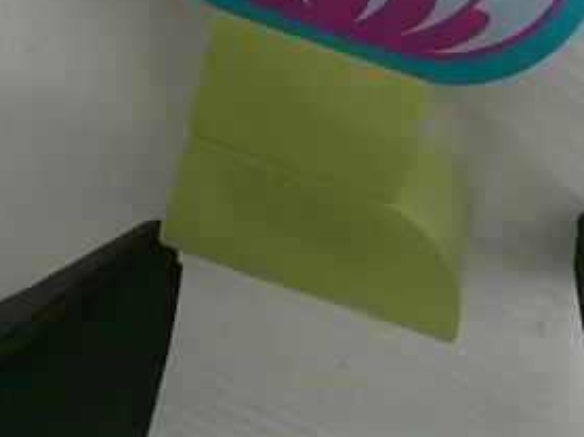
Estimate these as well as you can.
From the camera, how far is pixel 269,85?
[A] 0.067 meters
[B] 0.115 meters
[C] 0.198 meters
[B] 0.115 meters
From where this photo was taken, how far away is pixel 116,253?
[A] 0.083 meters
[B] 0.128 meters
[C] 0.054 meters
[B] 0.128 meters
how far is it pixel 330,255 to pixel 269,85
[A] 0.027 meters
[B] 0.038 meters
[A] 0.027 meters
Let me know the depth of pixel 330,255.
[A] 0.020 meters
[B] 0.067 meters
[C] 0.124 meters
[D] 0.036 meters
[C] 0.124 meters
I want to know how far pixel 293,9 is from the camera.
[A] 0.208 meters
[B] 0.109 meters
[B] 0.109 meters
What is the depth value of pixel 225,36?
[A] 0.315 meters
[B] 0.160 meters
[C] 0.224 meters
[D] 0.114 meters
[D] 0.114 meters
